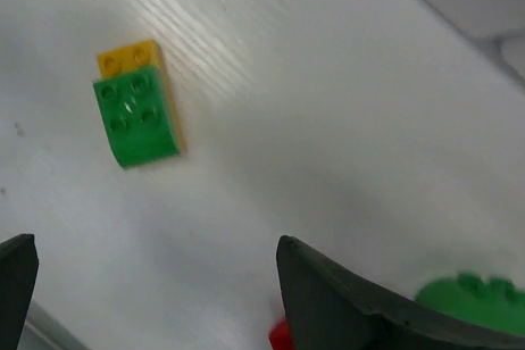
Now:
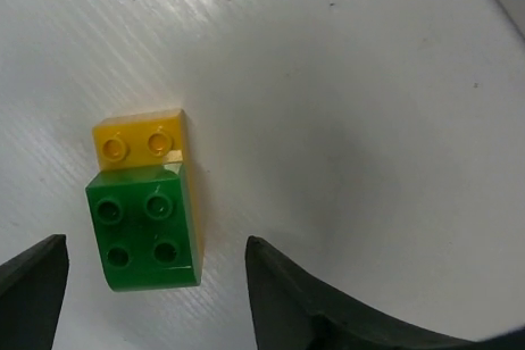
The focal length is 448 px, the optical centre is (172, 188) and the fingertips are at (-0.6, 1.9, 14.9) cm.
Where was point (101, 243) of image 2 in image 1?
[104, 115]
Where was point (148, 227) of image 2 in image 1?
[135, 101]
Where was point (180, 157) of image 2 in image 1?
[154, 64]
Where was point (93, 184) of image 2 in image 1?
[97, 82]
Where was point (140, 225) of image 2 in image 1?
[129, 100]
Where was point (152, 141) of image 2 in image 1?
[136, 55]
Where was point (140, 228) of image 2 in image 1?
[130, 102]
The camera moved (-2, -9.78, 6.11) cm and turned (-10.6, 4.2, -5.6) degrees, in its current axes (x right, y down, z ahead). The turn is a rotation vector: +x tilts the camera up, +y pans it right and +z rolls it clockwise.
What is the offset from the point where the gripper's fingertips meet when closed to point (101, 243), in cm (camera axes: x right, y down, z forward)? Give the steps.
Match in image 1: (104, 115)
Lens distortion: small
Corrected for the turn = (104, 115) rotated by (10.6, -4.2, 5.6) degrees = (78, 16)
Disparity in y = 16 - 243 = -227 px
Pixels from centre = 16 - 188 = -172 px
Depth = (focal length * move down - pixels from centre * move ahead) / disparity = (448 * (-9.78) - (-172) * 6.11) / (-227) = (-4381.44 - (-1050.92)) / (-227) = -3330.52 / (-227) = 14.7 cm
Right of the camera = (x - centre x) * depth / focal length = (101 - 172) * 14.7 / 448 = -2.3 cm
Down from the camera = (y - centre y) * depth / focal length = (243 - 188) * 14.7 / 448 = 1.8 cm
Offset = (right, down, depth) - fingertips = (-2.3, 1.8, 14.7) - (-0.6, 1.9, 14.9) = (-1.7, -0.1, -0.2) cm
Between the fingers? yes
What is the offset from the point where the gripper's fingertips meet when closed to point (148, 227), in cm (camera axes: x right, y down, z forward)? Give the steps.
Match in image 1: (135, 101)
Lens distortion: small
Corrected for the turn = (135, 101) rotated by (10.6, -4.2, 5.6) degrees = (112, 4)
Disparity in y = 4 - 227 = -223 px
Pixels from centre = 4 - 188 = -184 px
Depth = (focal length * move down - pixels from centre * move ahead) / disparity = (448 * (-9.78) - (-184) * 6.11) / (-223) = (-4381.44 - (-1124.24)) / (-223) = -3257.2 / (-223) = 14.6 cm
Right of the camera = (x - centre x) * depth / focal length = (148 - 172) * 14.6 / 448 = -0.8 cm
Down from the camera = (y - centre y) * depth / focal length = (227 - 188) * 14.6 / 448 = 1.3 cm
Offset = (right, down, depth) - fingertips = (-0.8, 1.3, 14.6) - (-0.6, 1.9, 14.9) = (-0.2, -0.6, -0.3) cm
Between the fingers? yes
